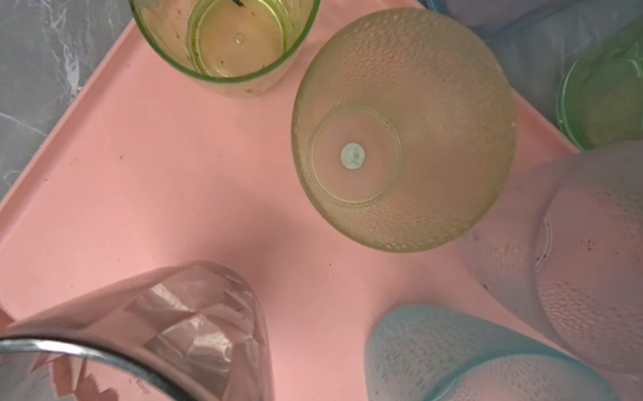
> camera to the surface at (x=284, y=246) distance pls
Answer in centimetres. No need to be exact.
Its depth is about 26cm.
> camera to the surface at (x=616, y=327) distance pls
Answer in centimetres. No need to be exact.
Its depth is about 17cm.
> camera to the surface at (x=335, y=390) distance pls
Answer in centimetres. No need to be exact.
Its depth is about 26cm.
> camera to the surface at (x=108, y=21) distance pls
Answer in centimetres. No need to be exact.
Its depth is about 25cm.
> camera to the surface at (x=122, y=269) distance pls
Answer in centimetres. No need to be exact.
Its depth is about 25cm.
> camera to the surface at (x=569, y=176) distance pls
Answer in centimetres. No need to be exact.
Its depth is about 17cm.
